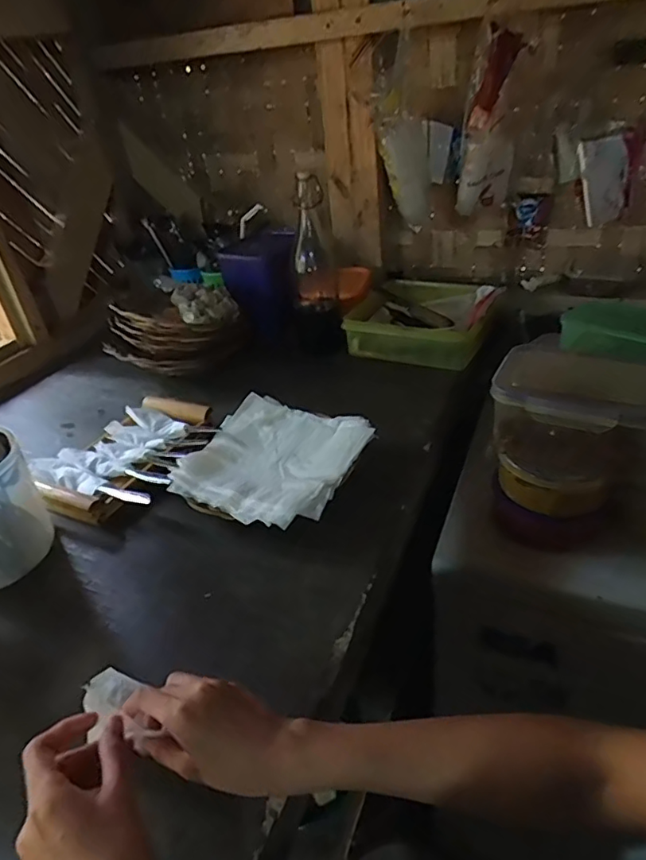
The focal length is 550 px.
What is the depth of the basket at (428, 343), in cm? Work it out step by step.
Opposite edges: (343, 318), (485, 335)
True size: about 27.0 cm
Apparent size = sqrt((485 - 343)^2 + (335 - 318)^2) = 143 px
Depth = focal length * true size / apparent size = 550 * 27.0 / 143 = 103.8 cm
